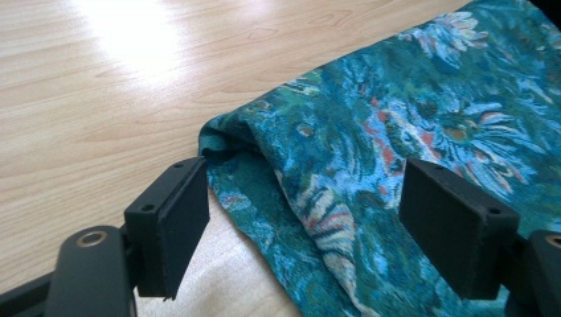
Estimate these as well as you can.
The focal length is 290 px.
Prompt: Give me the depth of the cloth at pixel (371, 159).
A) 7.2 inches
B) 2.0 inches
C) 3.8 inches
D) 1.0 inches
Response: A

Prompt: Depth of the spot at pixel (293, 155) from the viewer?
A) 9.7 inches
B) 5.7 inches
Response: B

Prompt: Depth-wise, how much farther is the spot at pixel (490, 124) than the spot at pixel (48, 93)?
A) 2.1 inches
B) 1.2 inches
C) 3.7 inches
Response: B

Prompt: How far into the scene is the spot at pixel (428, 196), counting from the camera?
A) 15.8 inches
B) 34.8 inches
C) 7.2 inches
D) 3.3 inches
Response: D

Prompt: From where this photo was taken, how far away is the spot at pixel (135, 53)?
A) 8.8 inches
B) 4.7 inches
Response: A

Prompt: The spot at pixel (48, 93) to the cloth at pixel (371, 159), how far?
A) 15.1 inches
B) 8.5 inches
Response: B

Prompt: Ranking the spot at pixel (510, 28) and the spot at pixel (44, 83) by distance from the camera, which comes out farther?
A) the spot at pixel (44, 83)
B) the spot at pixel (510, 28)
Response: B

